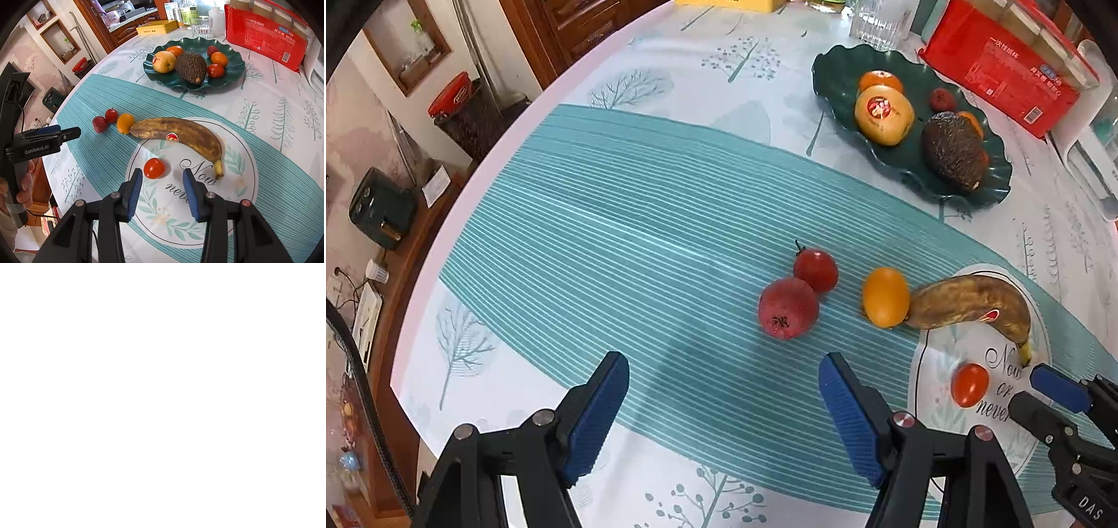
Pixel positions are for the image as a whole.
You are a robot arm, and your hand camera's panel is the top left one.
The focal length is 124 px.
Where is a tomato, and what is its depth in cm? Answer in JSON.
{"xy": [154, 168], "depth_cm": 16.0}
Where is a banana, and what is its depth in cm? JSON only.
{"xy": [178, 135], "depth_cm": 16.2}
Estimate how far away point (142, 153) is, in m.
0.196
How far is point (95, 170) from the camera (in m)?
0.206
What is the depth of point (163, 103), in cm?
22.6
